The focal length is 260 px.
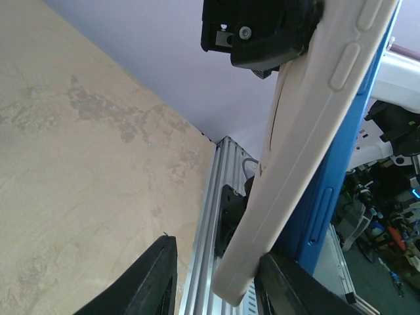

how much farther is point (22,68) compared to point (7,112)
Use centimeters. 6.3 cm behind.
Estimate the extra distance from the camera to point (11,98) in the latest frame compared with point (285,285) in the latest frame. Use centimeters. Roughly 31.9 cm farther from the camera.
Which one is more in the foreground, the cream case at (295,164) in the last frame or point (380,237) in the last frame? Going with the cream case at (295,164) in the last frame.
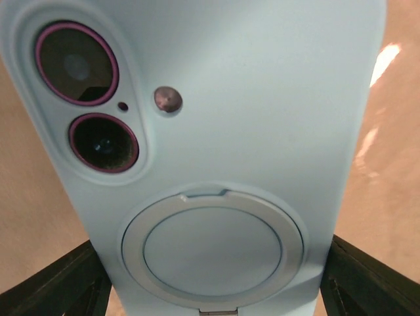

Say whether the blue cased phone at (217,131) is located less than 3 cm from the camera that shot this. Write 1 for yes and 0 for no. 0
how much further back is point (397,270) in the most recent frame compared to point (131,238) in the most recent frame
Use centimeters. 8.0 cm, approximately.
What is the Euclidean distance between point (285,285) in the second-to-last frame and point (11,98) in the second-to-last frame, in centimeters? About 46.6 cm.
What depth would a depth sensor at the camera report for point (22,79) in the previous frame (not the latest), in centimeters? Point (22,79) in the previous frame (not the latest) sits about 41.3 cm away.
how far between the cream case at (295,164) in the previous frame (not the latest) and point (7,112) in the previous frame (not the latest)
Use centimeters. approx 43.3 cm
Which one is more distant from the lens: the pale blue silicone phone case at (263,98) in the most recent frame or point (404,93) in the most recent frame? I think point (404,93) in the most recent frame.
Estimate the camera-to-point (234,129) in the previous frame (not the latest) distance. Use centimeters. About 80.3 cm.
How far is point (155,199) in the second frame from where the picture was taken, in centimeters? The camera is 6.8 cm from point (155,199) in the second frame.
